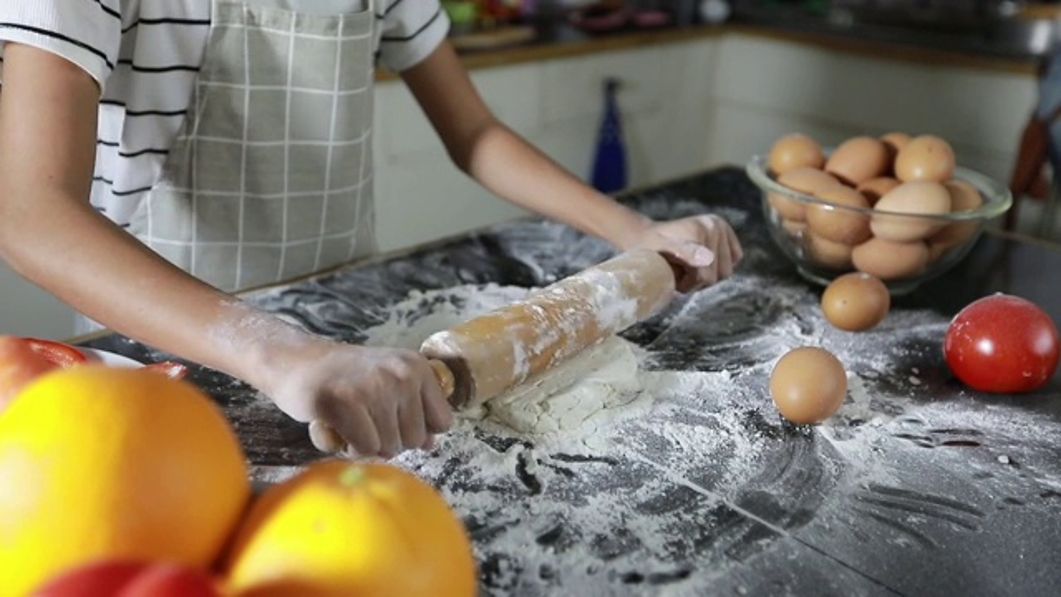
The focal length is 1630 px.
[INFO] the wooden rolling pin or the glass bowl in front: The wooden rolling pin.
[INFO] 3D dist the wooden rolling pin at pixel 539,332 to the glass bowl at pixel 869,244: 15.1in.
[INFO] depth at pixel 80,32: 46.5in.
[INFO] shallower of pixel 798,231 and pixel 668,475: Pixel 668,475.
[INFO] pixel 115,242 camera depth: 44.4in.
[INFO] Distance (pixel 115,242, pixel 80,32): 6.6in.
